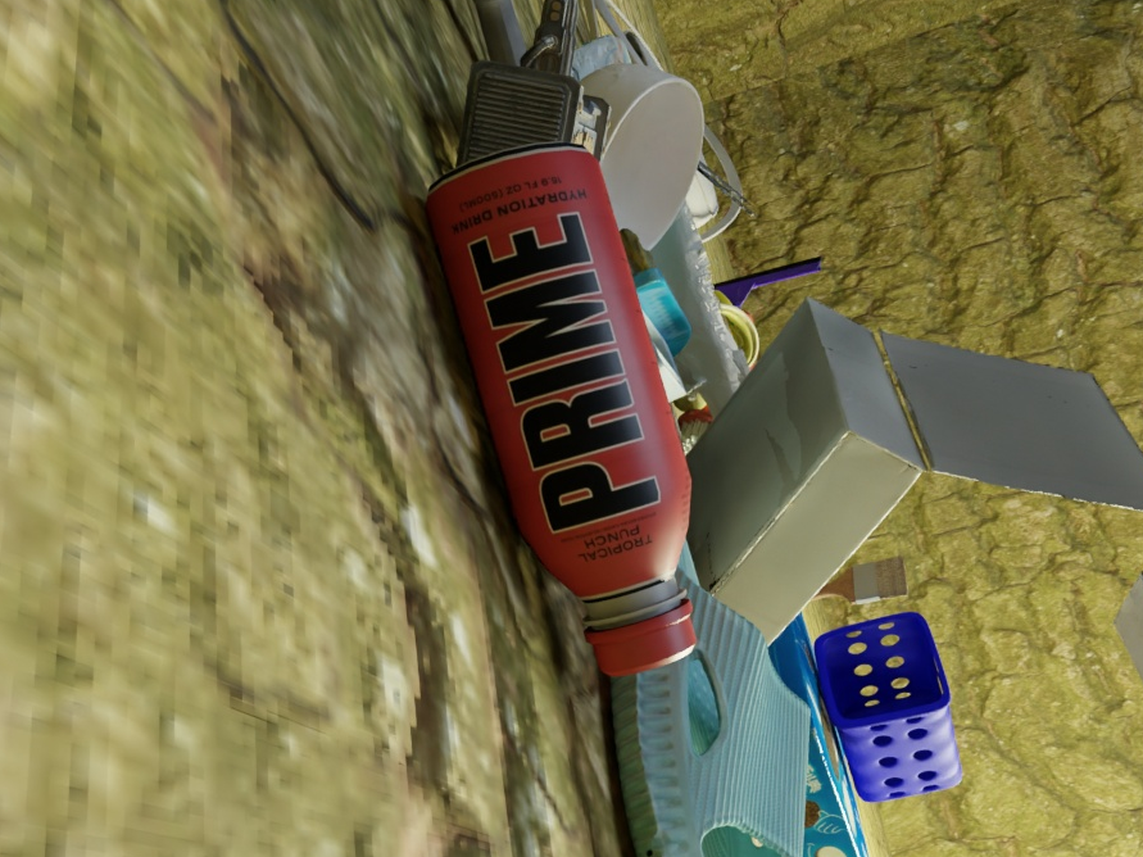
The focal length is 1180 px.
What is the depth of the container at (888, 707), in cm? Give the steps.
Endpoints: (866, 620), (913, 795)
Physical span ≈ 13.3 cm
Apparent span = √((913 − 866)² + (795 − 620)²) = 181 px
Depth = focal length × physical span ÷ apparent span = 1180 × 13.3 ÷ 181 = 86.7 cm
